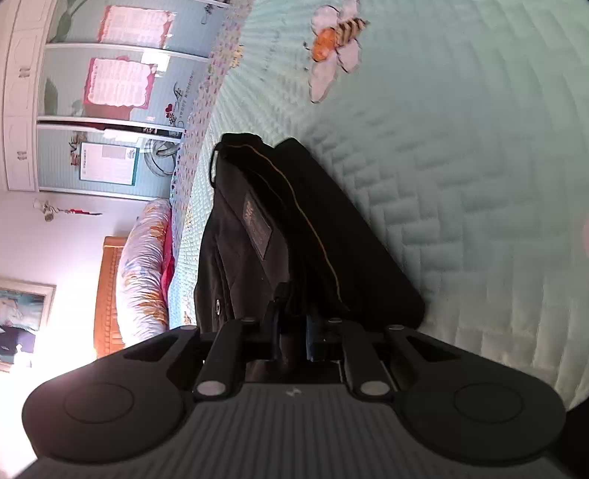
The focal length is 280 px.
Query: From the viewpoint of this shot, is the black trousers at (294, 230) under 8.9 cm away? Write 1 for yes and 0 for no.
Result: 0
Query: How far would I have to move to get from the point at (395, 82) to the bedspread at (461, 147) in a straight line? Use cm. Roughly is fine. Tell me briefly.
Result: Close to 7 cm.
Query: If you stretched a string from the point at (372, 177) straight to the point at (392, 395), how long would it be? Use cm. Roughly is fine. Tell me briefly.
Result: Looks like 15 cm.
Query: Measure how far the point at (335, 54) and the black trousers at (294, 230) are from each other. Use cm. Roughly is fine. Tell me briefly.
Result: Straight line: 19 cm.
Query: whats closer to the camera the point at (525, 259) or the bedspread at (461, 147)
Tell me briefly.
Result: It's the point at (525, 259).
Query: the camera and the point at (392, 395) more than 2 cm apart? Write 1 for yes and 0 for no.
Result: 1
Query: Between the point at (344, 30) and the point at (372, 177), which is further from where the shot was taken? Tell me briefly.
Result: Probably the point at (344, 30).
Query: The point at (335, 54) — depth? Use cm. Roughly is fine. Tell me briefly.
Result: I'd estimate 22 cm.
